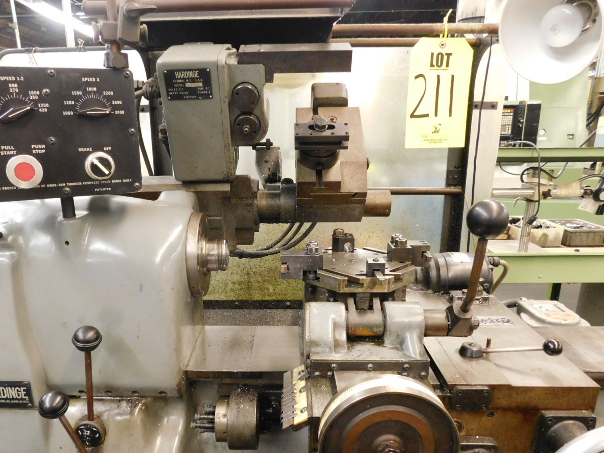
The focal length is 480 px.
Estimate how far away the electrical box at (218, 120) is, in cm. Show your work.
Endpoints: (211, 43), (211, 181)
Physical size ≈ 27.8 cm
Apparent size = 181 - 43 = 138 px
Depth = focal length · physical size / apparent size = 480 · 27.8 / 138 = 96.7 cm
